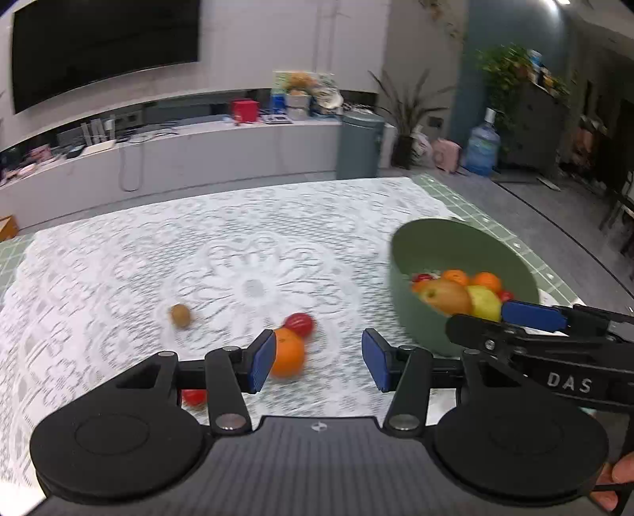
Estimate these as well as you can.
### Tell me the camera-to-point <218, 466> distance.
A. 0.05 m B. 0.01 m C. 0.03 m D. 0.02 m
A. 0.05 m

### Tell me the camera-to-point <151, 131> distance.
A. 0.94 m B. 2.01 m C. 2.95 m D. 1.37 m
D. 1.37 m

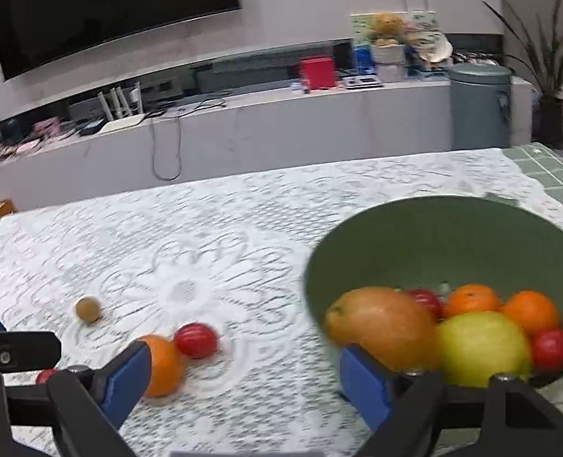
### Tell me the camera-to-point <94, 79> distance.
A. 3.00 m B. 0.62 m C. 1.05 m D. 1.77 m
D. 1.77 m

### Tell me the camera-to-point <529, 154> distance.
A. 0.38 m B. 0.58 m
B. 0.58 m

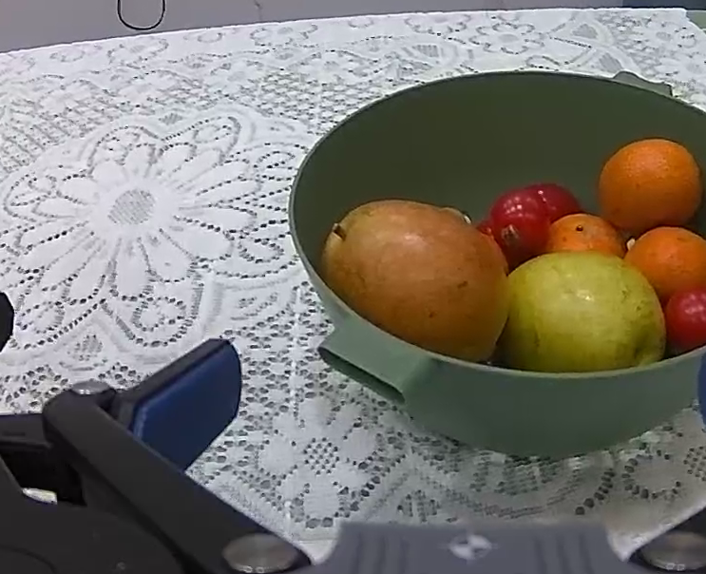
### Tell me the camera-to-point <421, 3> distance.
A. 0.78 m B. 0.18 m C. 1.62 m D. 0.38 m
C. 1.62 m

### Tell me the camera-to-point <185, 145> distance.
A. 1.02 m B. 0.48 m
B. 0.48 m

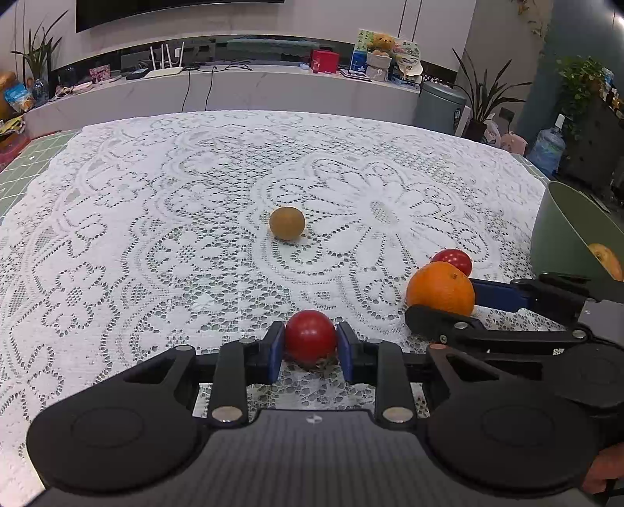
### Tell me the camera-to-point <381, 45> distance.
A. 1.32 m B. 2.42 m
A. 1.32 m

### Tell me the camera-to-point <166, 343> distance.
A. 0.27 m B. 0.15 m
B. 0.15 m

